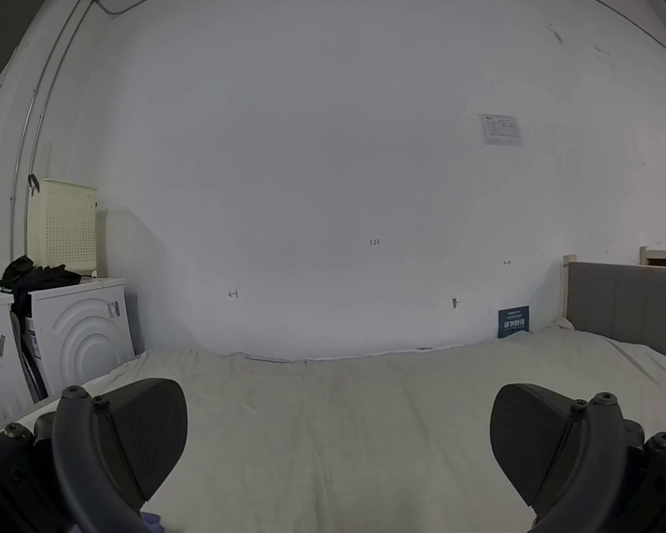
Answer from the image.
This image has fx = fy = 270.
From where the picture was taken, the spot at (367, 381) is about 33.1 inches away.
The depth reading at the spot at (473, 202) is 42.7 inches.
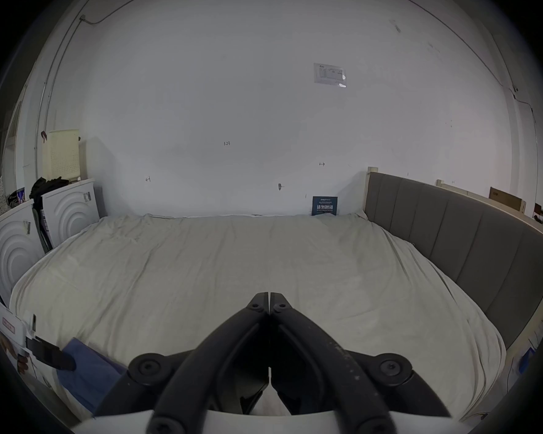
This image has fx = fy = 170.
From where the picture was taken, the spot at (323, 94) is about 36.8 inches away.
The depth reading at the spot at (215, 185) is 44.2 inches.
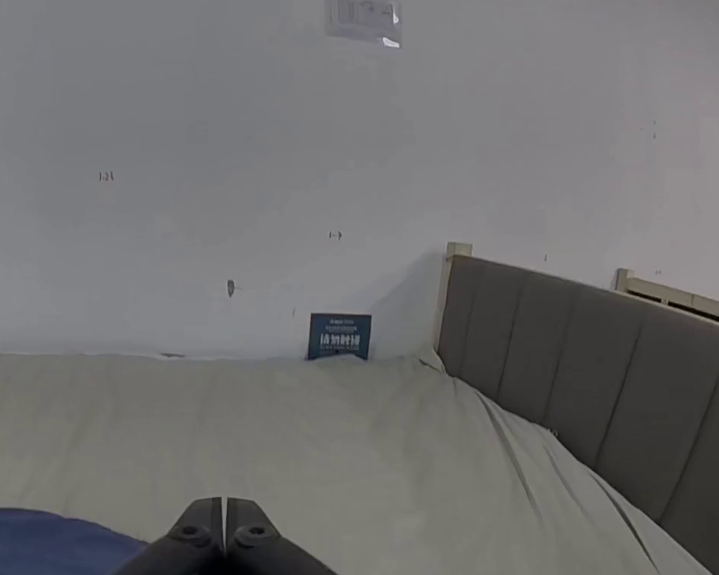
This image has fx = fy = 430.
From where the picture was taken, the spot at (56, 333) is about 37.6 inches away.
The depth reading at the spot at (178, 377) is 34.2 inches.
